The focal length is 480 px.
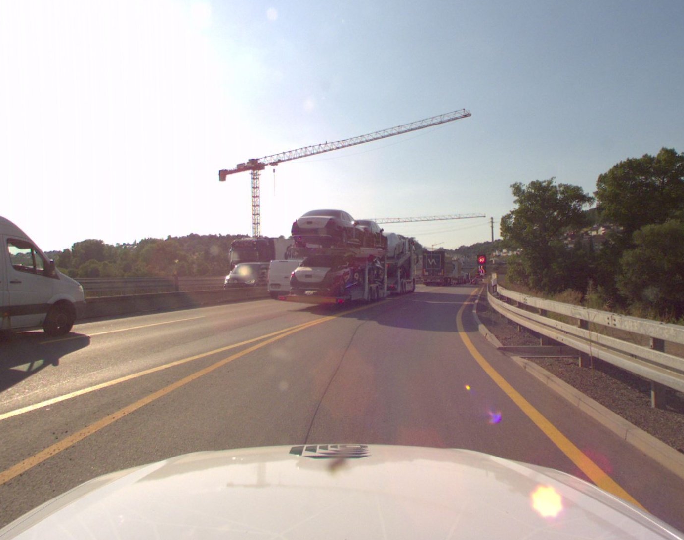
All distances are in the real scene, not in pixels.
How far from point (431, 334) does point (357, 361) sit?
3.61 m

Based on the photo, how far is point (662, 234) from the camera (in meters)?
81.7

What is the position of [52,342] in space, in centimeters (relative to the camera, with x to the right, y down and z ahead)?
(-598, 146, 961)

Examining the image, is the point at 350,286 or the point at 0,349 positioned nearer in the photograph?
the point at 0,349

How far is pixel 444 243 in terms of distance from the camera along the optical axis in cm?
5571

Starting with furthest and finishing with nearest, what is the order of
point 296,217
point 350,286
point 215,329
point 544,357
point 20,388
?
point 350,286 > point 296,217 > point 215,329 > point 544,357 > point 20,388

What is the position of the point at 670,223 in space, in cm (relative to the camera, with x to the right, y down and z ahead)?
(5303, -756, 7998)

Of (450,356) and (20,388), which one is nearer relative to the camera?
(20,388)

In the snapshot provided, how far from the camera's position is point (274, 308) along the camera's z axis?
1833cm

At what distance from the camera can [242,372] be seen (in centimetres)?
677

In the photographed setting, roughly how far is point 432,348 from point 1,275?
8442 mm

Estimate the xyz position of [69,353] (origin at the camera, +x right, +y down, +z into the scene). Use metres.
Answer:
(-4.92, 1.48, 8.42)

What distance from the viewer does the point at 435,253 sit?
56.1m

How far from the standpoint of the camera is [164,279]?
31.8 meters

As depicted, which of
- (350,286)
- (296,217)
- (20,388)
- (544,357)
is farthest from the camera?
(350,286)

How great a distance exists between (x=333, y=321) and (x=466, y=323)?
3.64 meters

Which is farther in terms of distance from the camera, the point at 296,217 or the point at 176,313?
the point at 296,217

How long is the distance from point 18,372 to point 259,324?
6551 mm

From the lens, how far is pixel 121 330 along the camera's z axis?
11417mm

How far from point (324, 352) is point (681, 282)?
89.0 meters

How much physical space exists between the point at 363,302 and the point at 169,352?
13107 millimetres

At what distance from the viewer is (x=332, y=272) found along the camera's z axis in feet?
56.3

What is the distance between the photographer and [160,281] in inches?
1242
